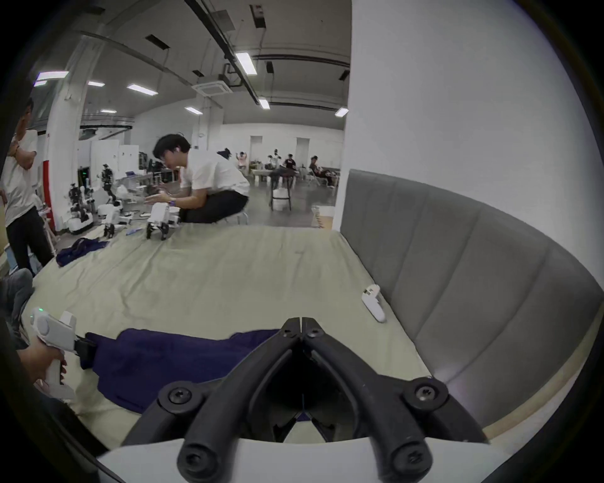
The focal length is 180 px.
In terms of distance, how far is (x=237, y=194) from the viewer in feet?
3.955

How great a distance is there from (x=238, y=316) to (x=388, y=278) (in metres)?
0.462

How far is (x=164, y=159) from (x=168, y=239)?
1.861ft

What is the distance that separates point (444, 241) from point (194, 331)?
24.39 inches

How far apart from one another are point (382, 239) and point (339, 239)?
1.226ft

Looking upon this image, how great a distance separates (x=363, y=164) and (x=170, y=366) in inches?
45.95

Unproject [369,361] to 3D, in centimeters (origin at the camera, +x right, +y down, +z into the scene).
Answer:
(15.3, 27.3, 33.1)

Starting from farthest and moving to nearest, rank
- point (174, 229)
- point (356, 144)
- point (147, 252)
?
point (356, 144) → point (174, 229) → point (147, 252)

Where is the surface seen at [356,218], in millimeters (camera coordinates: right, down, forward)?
(258, -111, 814)

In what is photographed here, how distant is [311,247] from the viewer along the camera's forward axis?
2.742 ft

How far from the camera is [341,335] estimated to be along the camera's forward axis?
40.1 centimetres

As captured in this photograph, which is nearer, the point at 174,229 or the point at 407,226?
the point at 407,226

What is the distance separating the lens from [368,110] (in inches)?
31.79

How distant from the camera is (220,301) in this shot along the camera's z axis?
467 millimetres

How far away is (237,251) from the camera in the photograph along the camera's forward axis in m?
0.743

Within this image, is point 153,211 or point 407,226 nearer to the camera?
point 407,226

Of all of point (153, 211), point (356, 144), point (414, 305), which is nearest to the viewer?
point (414, 305)

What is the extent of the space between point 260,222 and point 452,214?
251.6cm

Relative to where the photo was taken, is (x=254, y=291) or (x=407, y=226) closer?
(x=407, y=226)

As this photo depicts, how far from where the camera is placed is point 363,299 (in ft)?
1.682

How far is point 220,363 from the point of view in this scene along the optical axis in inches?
11.24

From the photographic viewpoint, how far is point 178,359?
0.853ft

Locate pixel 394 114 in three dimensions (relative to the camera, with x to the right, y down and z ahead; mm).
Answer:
(397, -545, 570)
